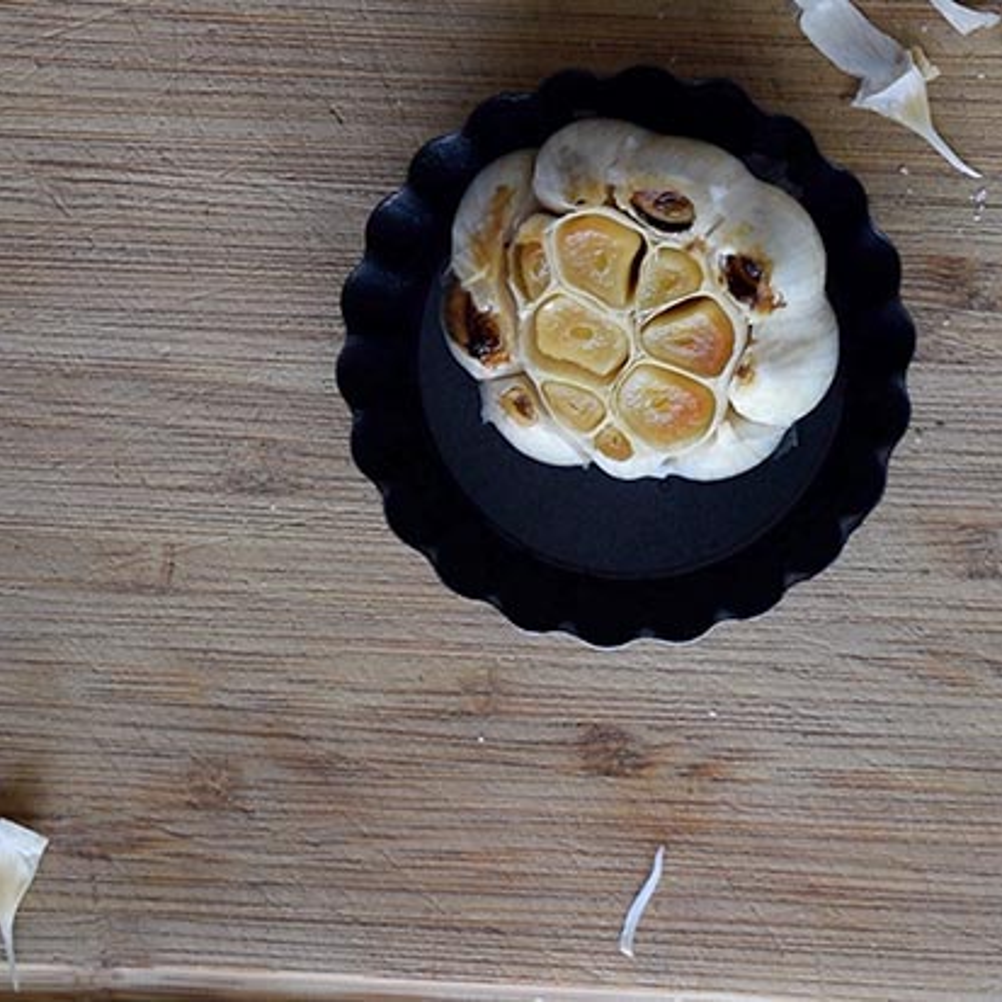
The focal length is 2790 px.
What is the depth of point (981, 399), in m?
0.44
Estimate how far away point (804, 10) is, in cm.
43.3
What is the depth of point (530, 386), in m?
0.41
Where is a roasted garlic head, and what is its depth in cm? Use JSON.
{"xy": [639, 304], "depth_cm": 40.7}
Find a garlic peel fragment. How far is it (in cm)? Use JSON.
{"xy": [6, 874], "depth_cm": 45.1}
